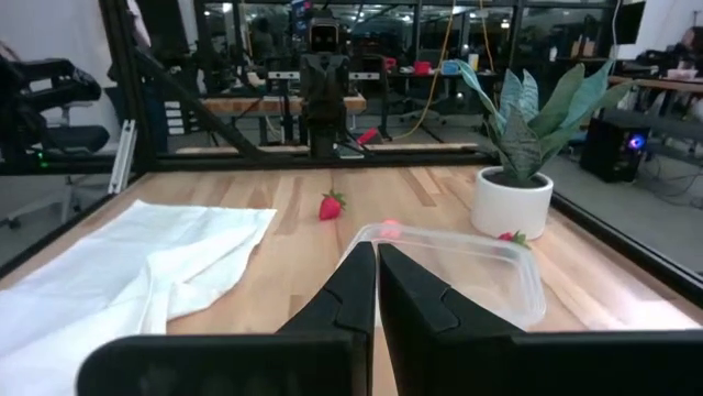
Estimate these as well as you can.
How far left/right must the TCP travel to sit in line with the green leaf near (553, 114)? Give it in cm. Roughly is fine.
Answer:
right by 23 cm
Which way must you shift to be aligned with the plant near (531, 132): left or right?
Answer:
right
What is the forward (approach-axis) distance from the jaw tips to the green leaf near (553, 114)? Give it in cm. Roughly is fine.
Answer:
approximately 34 cm
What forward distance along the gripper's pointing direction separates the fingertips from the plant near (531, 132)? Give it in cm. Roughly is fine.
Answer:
approximately 33 cm
